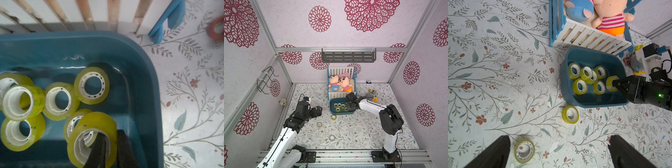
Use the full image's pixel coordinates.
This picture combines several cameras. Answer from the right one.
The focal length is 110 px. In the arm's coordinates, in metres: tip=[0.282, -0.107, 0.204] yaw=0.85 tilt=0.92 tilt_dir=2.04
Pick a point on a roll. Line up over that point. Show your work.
Roll: pixel (524, 150)
Spot straight below the gripper: (525, 129)
Gap right in the image ~ 0.003 m
Gap up in the image ~ -0.041 m
Image right, in the arm's axes = (cos(yaw), sin(yaw)) = (cos(0.85), sin(0.85)) = (0.660, 0.751)
Image up, in the arm's axes = (-sin(yaw), cos(yaw)) = (-0.751, 0.660)
Move = gap right * image right + gap up * image up = 0.003 * (0.660, 0.751) + (-0.041) * (-0.751, 0.660) = (0.033, -0.025) m
New position = tip + move = (0.282, -0.107) + (0.033, -0.025) = (0.315, -0.132) m
Distance to move = sqrt(0.033**2 + (-0.025)**2) = 0.041 m
Lined up before moving (within 0.02 m)? 0.041 >= 0.02, so no
